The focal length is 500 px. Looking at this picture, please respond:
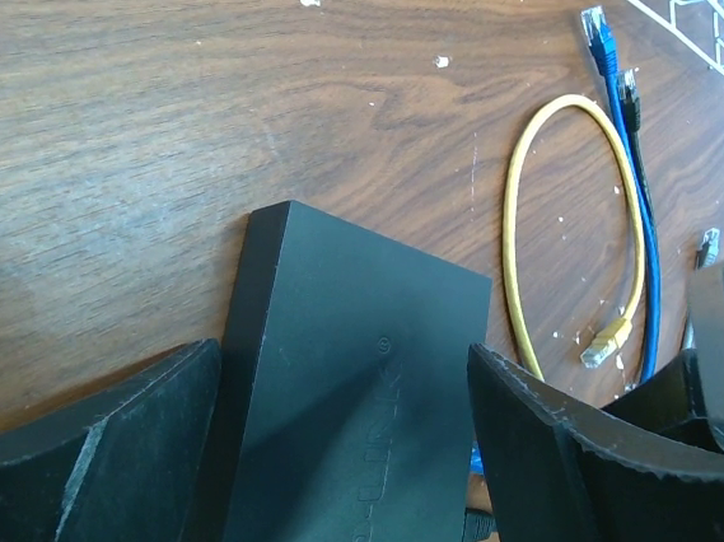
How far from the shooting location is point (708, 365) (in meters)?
0.097

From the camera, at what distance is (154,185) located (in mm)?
145

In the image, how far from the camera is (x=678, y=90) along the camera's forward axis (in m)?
0.432

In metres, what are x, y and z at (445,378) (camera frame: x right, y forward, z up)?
(0.030, 0.178, -0.039)

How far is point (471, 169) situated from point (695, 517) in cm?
20.4

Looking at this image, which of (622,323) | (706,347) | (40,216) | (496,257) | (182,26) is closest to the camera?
(706,347)

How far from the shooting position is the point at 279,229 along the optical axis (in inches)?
5.57

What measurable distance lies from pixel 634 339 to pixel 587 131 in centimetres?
14.9

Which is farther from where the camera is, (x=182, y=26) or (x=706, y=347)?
(x=182, y=26)

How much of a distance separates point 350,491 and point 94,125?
5.02 inches

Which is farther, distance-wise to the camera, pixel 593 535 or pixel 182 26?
pixel 182 26

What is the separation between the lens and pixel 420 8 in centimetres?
22.1

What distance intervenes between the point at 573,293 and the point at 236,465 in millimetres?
235

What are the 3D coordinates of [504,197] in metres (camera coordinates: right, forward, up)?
(0.073, 0.253, 0.037)

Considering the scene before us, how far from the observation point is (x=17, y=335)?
12.2 cm

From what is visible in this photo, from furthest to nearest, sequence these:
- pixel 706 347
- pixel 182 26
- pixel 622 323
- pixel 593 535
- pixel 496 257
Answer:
pixel 622 323
pixel 496 257
pixel 182 26
pixel 706 347
pixel 593 535

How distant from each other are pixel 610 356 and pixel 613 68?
192mm

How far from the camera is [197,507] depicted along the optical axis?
0.133 meters

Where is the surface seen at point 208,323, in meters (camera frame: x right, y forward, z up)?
(-0.047, 0.153, -0.016)

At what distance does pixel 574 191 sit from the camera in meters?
0.302

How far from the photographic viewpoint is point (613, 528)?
0.206 ft

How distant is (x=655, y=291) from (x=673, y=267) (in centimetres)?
6.5

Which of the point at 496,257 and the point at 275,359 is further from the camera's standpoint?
the point at 496,257
